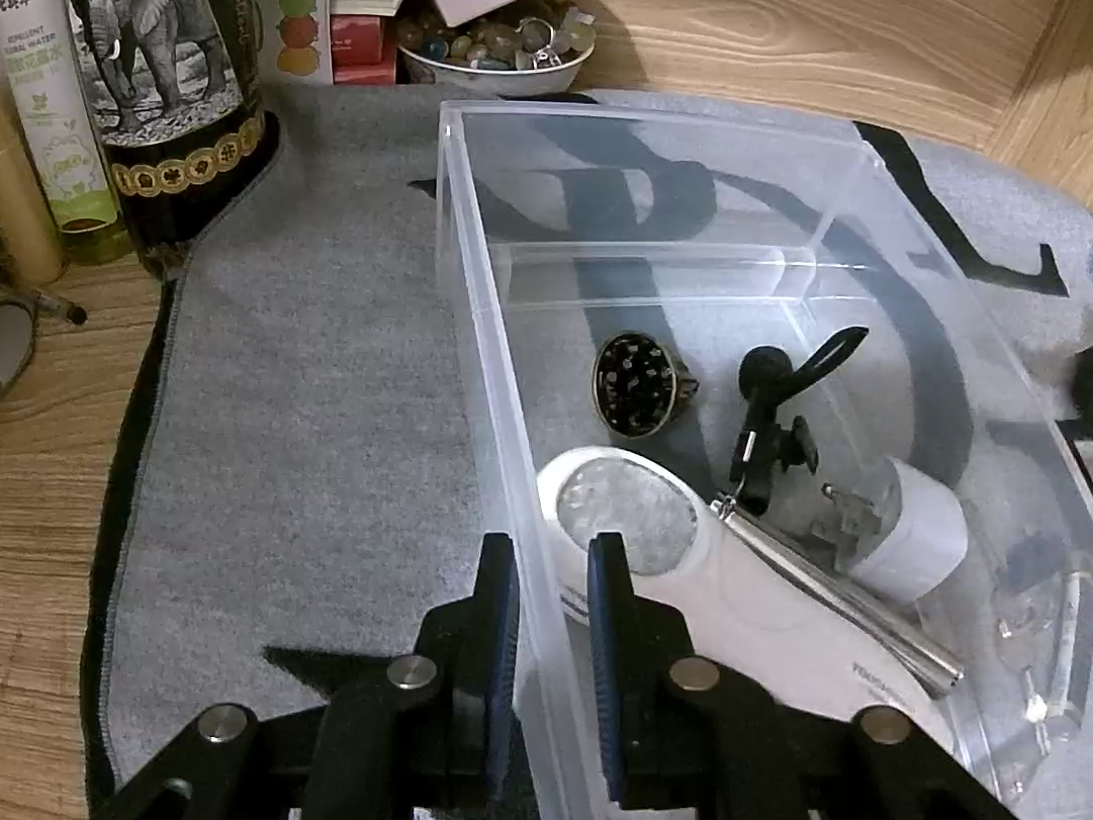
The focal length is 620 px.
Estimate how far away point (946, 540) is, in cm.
15.4
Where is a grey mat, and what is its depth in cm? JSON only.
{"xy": [316, 399], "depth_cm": 19.6}
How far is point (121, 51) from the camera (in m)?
0.14
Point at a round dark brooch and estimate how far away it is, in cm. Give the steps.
Position in the image: (637, 385)
Edges: (602, 345), (665, 423)
Apparent span = √((665 − 602)² + (423 − 345)²) = 100 px
Real span ≈ 3.2 cm
Depth = focal length × real span / apparent span = 620 × 3.2 / 100 = 19.8 cm
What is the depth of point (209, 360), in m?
0.20
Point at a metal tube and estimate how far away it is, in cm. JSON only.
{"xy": [839, 603], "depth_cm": 15.2}
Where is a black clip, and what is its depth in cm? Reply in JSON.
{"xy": [768, 414], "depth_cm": 19.4}
